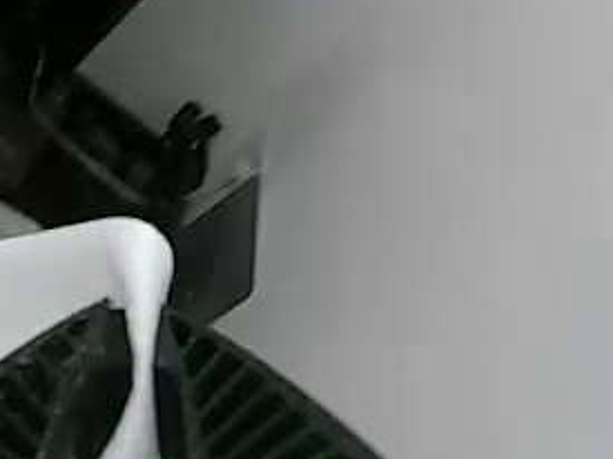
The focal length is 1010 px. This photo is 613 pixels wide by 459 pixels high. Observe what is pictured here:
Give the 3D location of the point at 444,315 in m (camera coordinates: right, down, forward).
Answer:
(0.129, 0.081, 0.985)

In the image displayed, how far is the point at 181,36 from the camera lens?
169.1 centimetres

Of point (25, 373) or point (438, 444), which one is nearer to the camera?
point (25, 373)

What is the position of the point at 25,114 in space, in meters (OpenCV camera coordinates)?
(-0.465, -0.192, 1.638)

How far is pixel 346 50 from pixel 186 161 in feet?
1.152

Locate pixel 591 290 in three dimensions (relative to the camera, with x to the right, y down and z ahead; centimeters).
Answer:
(22.9, 5.0, 86.6)

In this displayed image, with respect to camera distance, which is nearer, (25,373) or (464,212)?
(25,373)

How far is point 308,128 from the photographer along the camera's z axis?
1.354 metres

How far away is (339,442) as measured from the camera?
0.105 metres

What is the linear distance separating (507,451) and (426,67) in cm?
52.0

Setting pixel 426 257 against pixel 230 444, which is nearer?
pixel 230 444

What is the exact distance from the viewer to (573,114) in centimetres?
98.9

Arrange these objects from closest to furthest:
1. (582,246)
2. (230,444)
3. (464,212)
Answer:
1. (230,444)
2. (582,246)
3. (464,212)

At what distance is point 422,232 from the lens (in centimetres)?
107.2

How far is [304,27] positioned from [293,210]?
0.323 m

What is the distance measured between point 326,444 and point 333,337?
99.9 centimetres

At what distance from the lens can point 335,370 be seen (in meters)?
1.066

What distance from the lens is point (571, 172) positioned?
37.58 inches

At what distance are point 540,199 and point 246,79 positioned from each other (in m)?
0.671

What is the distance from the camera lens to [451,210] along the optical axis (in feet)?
3.463

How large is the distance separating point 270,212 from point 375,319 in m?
0.315

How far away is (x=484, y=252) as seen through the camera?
38.86 inches

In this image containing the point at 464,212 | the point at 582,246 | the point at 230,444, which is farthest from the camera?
the point at 464,212
